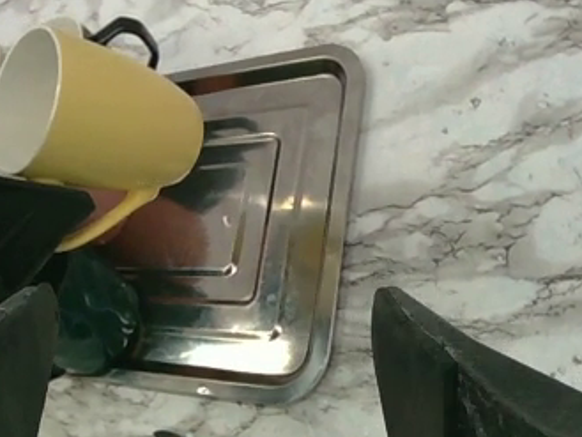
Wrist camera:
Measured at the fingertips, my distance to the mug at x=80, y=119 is 22.2 centimetres.
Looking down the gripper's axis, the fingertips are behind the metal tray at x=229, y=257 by 21.9 centimetres.
